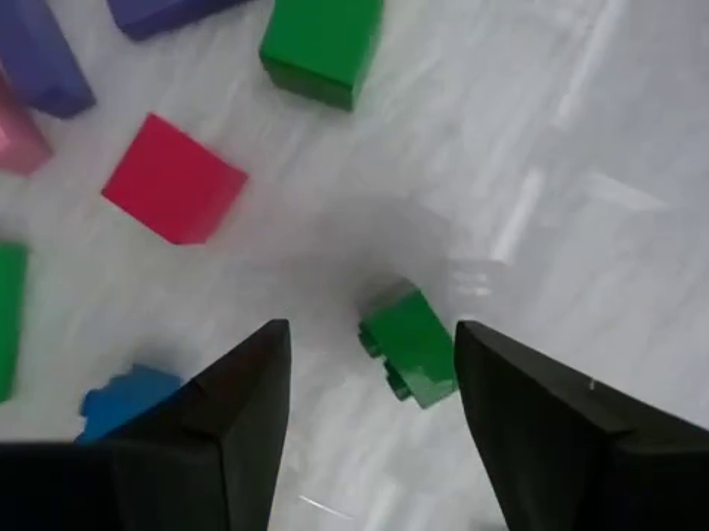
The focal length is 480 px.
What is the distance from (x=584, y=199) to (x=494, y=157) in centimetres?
3.5

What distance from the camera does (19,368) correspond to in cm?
17.6

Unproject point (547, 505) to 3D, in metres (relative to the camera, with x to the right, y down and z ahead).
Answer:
(0.028, 0.035, 0.072)

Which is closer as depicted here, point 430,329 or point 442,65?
point 430,329

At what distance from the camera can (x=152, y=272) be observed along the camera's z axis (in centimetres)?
17.4

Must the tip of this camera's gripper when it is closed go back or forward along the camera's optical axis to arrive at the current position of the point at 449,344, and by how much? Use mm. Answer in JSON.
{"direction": "forward", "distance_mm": 41}

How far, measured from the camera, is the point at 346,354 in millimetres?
177

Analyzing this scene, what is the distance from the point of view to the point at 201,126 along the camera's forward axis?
0.561 ft

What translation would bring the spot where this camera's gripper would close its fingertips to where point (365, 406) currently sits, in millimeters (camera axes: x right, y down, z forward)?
(1, 34, 69)

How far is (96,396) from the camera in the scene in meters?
0.15

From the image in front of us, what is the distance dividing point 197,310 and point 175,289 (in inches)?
0.45

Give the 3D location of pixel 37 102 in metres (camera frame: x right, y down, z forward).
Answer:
(-0.104, -0.054, 0.150)

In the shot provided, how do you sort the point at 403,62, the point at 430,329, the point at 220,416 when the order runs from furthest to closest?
1. the point at 403,62
2. the point at 430,329
3. the point at 220,416

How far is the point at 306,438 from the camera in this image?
179 mm

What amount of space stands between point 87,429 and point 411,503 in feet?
0.39

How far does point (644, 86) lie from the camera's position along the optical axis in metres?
0.17

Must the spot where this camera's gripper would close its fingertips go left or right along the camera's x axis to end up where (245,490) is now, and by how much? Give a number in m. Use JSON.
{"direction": "left", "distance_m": 0.019}

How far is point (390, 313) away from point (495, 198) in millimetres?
60

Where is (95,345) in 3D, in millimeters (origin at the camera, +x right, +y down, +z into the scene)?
(-99, 31, 176)

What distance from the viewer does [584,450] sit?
0.209ft

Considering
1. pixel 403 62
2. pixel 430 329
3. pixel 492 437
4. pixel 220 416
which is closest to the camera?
pixel 220 416

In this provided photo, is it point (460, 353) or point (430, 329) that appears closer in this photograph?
point (460, 353)

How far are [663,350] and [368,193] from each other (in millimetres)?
120

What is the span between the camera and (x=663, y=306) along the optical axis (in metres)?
0.18

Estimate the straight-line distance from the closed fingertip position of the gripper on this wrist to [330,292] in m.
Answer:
0.07

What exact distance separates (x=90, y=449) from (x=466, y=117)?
0.16 metres

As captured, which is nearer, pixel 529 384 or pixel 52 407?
pixel 529 384
